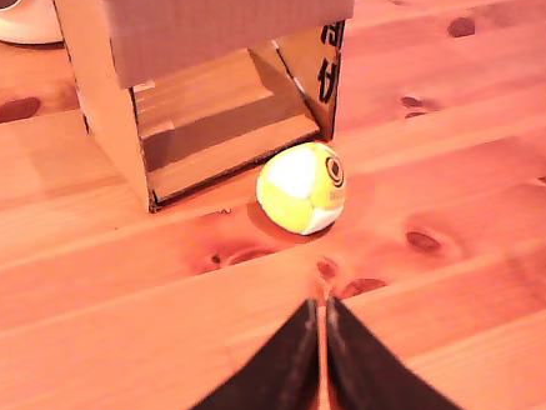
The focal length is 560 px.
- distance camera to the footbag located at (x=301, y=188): 33.9 cm
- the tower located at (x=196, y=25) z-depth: 30.4 cm
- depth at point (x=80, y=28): 32.1 cm
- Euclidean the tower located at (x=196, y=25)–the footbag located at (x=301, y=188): 11.0 cm
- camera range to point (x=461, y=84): 48.1 cm
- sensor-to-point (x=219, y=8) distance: 30.4 cm
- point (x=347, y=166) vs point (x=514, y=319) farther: point (x=347, y=166)
